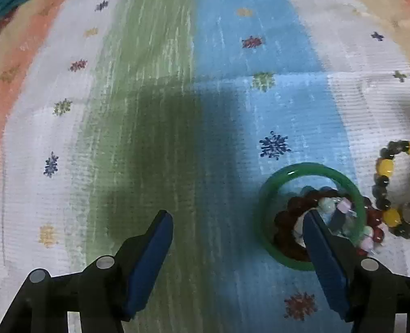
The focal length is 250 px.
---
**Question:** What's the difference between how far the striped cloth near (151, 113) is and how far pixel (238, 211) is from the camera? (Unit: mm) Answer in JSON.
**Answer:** {"answer_mm": 34}

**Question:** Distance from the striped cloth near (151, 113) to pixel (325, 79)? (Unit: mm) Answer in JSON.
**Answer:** {"answer_mm": 152}

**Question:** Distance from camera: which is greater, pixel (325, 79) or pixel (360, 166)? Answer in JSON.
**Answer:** {"answer": "pixel (325, 79)"}

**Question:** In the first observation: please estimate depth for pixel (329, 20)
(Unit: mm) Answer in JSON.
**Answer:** {"answer_mm": 218}

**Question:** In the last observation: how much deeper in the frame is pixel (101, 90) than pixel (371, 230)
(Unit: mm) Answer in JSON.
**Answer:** {"answer_mm": 72}

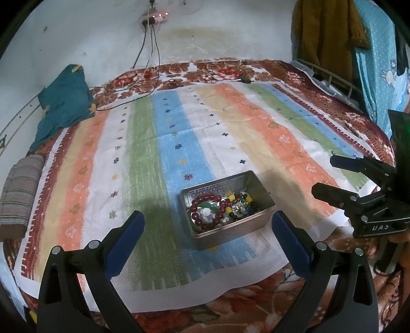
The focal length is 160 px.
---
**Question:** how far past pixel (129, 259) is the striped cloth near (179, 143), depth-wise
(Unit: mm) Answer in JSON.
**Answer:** {"answer_mm": 218}

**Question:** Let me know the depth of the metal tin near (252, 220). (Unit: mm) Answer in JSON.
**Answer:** {"answer_mm": 227}

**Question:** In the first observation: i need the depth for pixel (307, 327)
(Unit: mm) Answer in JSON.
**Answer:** {"answer_mm": 129}

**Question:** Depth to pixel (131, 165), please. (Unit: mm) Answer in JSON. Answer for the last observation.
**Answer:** {"answer_mm": 382}

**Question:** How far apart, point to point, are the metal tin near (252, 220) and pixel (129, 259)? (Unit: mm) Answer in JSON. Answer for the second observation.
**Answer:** {"answer_mm": 226}

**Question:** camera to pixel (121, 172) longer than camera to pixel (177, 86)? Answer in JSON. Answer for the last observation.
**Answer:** {"answer": false}

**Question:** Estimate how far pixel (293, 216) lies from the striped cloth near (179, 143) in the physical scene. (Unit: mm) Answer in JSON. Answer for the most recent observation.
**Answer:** {"answer_mm": 346}

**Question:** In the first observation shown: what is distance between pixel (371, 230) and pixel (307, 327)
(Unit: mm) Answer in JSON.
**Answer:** {"answer_mm": 79}

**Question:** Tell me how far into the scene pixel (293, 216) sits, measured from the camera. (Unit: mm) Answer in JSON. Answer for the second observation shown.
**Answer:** {"answer_mm": 273}

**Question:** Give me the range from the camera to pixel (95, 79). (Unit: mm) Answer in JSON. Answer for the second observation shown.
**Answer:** {"answer_mm": 746}

